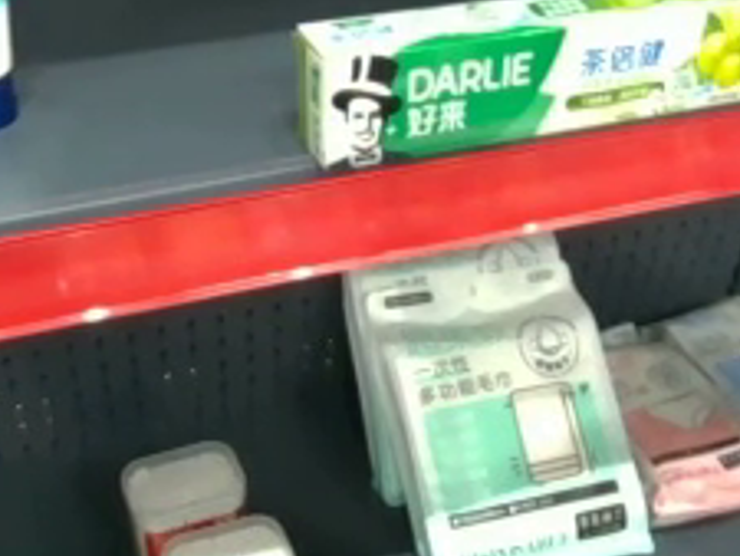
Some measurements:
Question: Need depth of the pale green pack at 494,419 from the camera. [millimetres]
Answer: 822

Question: Farther one, the surface at 689,432 or the surface at 636,169?
Answer: surface at 689,432

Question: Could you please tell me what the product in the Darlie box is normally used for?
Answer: Brushing teeth.

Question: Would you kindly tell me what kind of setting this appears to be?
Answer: It appears to be a shop display with dark shelving and a perforated back panel.

Question: Looking at this photo, is the surface at 330,468 or the surface at 320,97 farther from where the picture was taken?
Answer: surface at 330,468

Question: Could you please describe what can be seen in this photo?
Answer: The photo shows two levels of a dark store display, separated by a bright red strip. A green and white box sits on the upper shelf, while pale green and white packs hang or stand below it. There are also some pinkish packs on the right and containers with whitish lids at the lower left.

